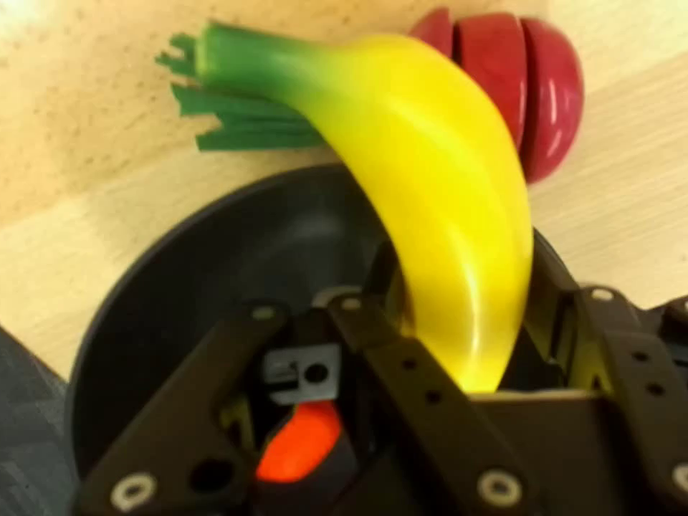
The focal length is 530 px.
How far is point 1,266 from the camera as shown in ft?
0.722

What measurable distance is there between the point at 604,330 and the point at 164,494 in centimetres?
8.4

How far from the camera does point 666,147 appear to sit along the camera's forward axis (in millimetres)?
198

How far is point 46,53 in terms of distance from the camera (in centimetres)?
17.9

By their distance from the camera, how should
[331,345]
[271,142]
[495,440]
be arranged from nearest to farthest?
[495,440]
[331,345]
[271,142]

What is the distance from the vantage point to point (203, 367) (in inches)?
4.06

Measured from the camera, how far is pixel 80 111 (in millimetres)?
189

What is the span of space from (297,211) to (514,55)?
9.6 centimetres

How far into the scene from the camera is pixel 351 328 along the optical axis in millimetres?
113

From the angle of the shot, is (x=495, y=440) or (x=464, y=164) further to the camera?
(x=464, y=164)

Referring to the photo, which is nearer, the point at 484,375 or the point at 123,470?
the point at 123,470

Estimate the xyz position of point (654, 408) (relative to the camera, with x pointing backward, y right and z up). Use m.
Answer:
(-0.079, 0.049, -0.024)

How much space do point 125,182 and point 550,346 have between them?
0.160m

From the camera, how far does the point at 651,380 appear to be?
0.085 meters

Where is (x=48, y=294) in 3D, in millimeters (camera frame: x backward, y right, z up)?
(-228, -122, -15)

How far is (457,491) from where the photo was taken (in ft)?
0.215

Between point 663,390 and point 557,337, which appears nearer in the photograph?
point 663,390

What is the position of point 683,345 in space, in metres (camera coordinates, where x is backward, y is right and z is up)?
(-0.113, 0.076, -0.020)

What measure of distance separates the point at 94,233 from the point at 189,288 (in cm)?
4.2

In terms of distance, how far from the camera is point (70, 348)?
243mm

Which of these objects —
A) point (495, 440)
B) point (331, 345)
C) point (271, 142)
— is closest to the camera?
point (495, 440)

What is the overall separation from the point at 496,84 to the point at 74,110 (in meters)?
0.142

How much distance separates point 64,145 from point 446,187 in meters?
0.144
